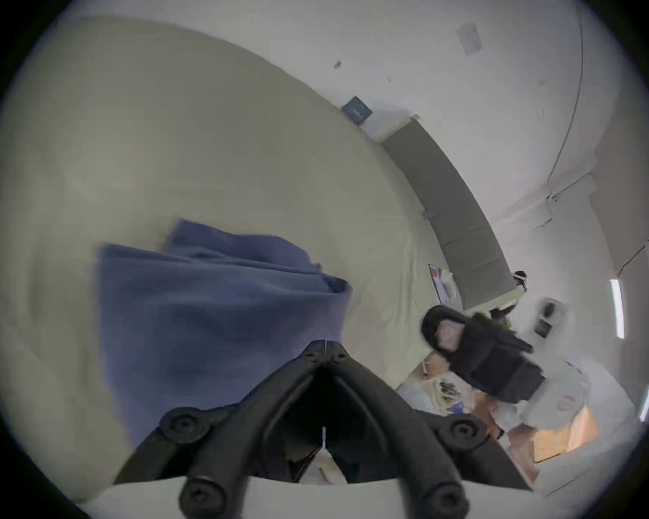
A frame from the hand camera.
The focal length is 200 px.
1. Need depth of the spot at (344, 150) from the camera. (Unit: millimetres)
570
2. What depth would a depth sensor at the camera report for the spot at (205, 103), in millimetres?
216
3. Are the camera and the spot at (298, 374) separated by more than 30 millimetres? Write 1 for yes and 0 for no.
1
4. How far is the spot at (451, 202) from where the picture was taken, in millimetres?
829
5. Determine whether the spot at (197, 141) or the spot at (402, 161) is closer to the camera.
spot at (197, 141)
